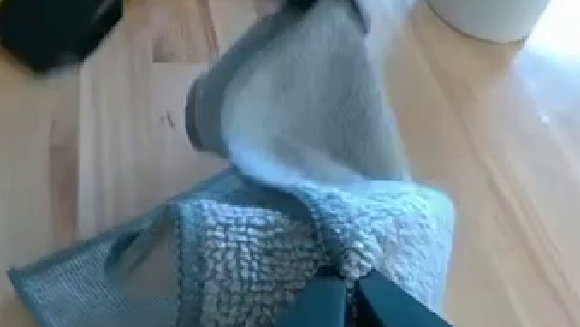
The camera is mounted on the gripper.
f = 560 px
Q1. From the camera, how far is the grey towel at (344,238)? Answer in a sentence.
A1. From the lens, the grey towel at (344,238) is about 118 mm away.

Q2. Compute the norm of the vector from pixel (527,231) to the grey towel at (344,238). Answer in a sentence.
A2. In the real scene, pixel (527,231) and the grey towel at (344,238) are separated by 253 mm, point to point.

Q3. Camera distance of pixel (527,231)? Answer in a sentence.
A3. From where the picture was taken, pixel (527,231) is about 332 mm away.

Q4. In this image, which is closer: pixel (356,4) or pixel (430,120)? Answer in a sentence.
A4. Pixel (356,4) and pixel (430,120) differ in depth, and the closer of them is pixel (356,4).

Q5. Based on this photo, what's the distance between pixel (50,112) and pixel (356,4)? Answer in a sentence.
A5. Pixel (356,4) lies at a distance from pixel (50,112) of about 195 mm.

